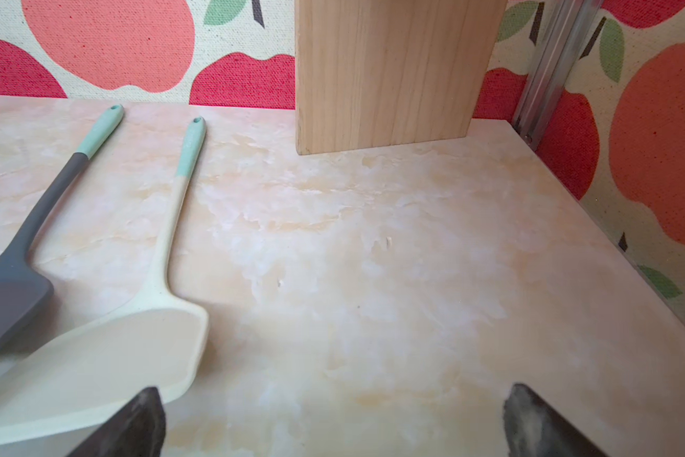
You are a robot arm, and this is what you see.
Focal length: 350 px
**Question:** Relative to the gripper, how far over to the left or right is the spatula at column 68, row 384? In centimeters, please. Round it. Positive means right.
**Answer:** -11

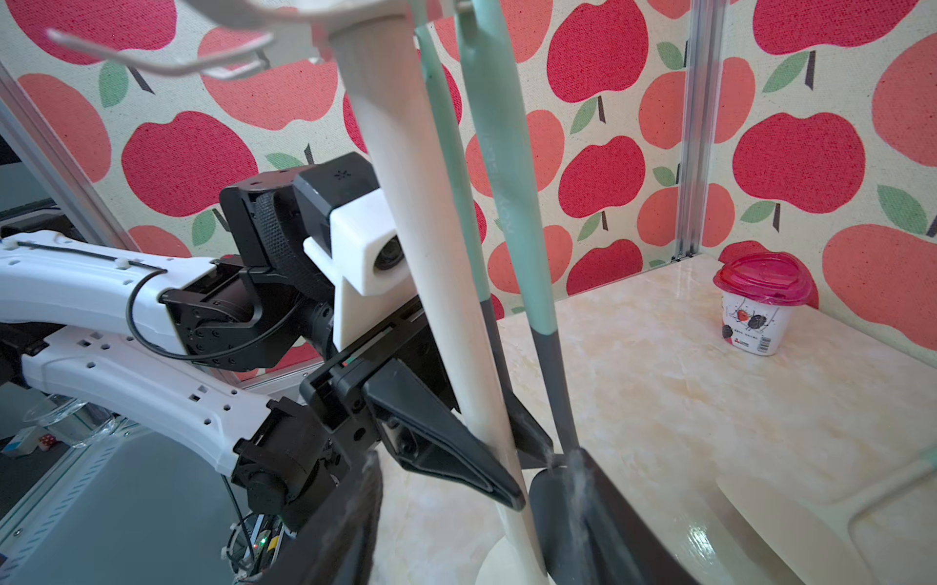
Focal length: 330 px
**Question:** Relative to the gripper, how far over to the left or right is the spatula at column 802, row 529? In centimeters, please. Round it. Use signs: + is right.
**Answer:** 30

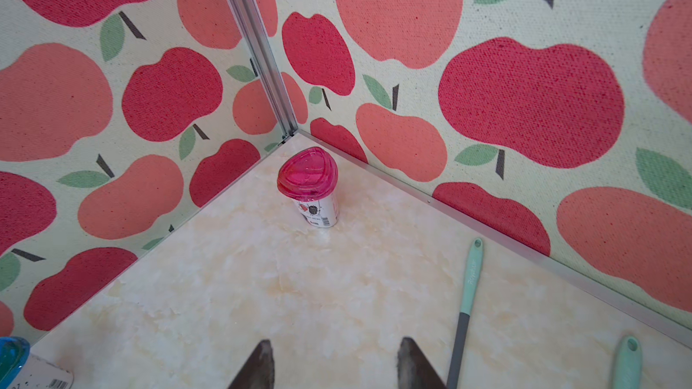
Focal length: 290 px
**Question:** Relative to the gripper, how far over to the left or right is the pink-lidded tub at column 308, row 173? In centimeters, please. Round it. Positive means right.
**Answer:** -4

